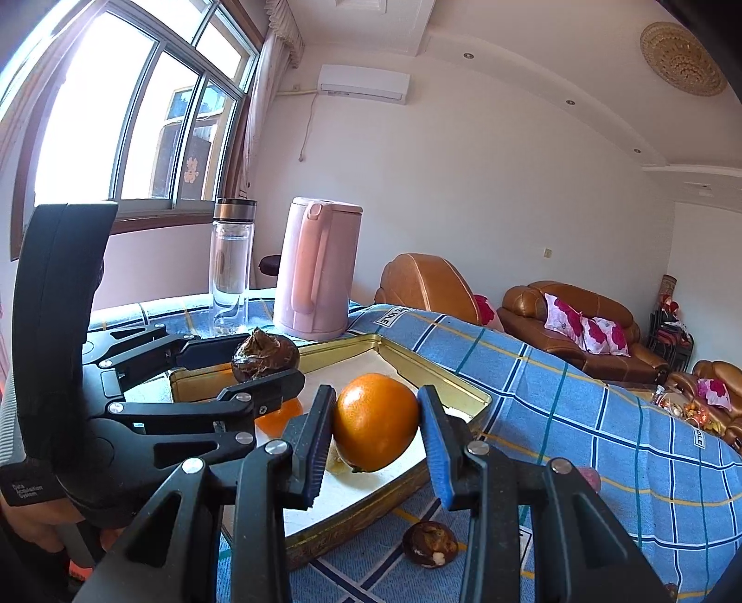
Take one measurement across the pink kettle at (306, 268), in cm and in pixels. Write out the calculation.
Physical size: about 12.4 cm
Opposite edges: (280, 265), (353, 274)
Size in the image = sqrt((353 - 280)^2 + (274 - 265)^2) = 74 px
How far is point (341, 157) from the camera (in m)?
2.18
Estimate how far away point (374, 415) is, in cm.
9.8
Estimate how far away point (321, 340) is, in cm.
47.5
